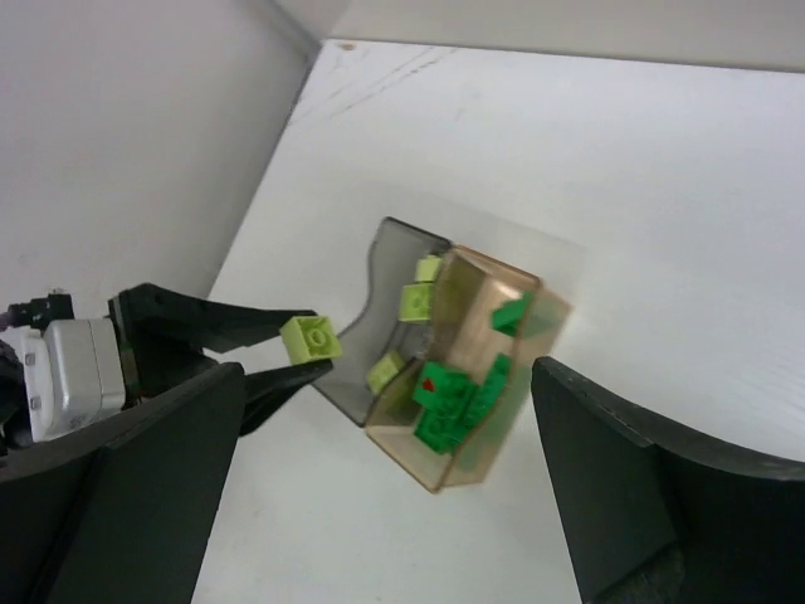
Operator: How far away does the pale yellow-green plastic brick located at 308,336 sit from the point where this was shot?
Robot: Roughly 331 millimeters from the viewpoint.
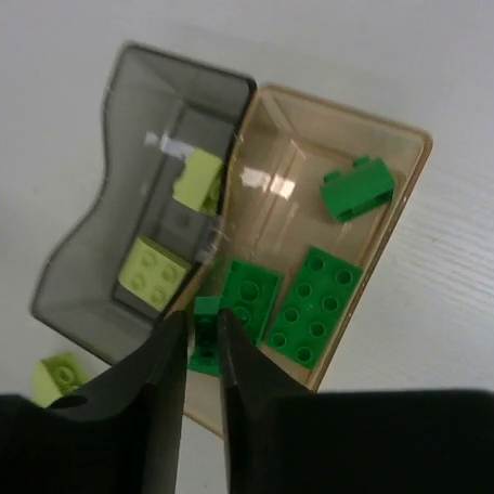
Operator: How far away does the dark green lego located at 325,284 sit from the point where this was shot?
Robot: Roughly 234 millimeters from the viewpoint.
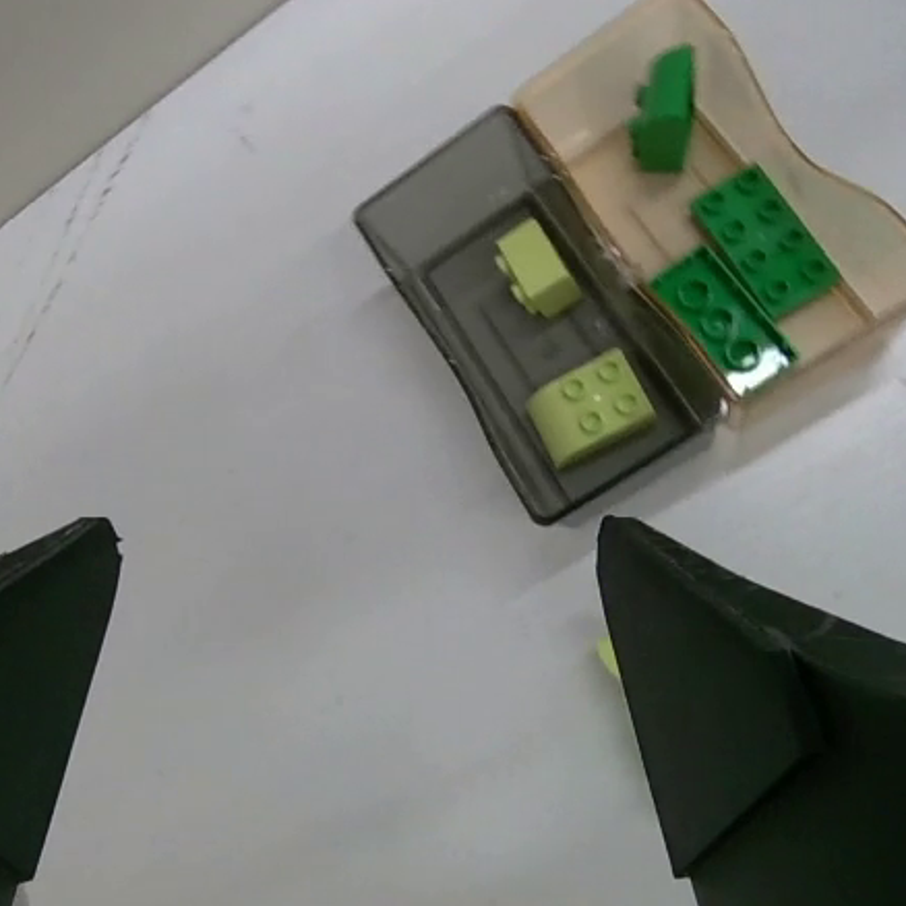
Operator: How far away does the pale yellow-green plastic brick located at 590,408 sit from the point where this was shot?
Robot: Roughly 340 millimeters from the viewpoint.
